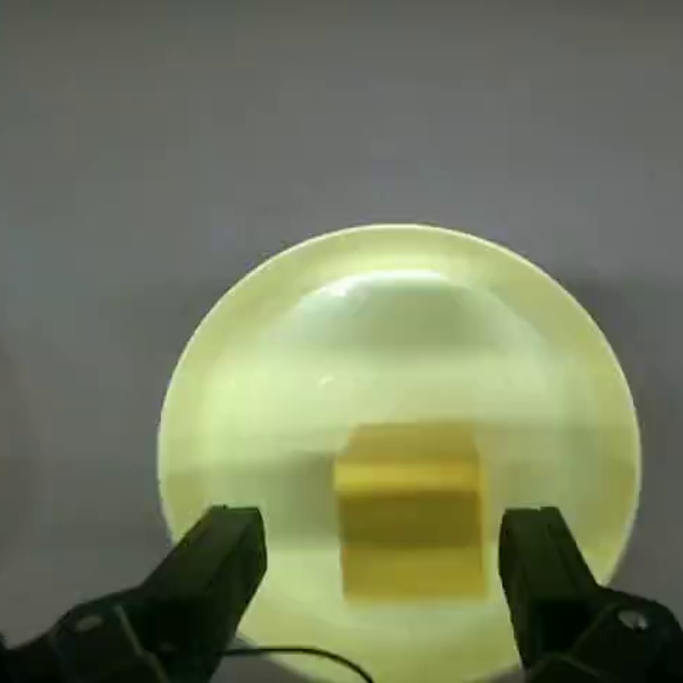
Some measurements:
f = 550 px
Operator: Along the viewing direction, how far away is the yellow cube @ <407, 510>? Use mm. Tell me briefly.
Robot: From where the picture was taken, the yellow cube @ <407, 510> is about 174 mm away.
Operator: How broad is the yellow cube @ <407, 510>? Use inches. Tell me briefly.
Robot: The real-world width of the yellow cube @ <407, 510> is close to 1.8 in.
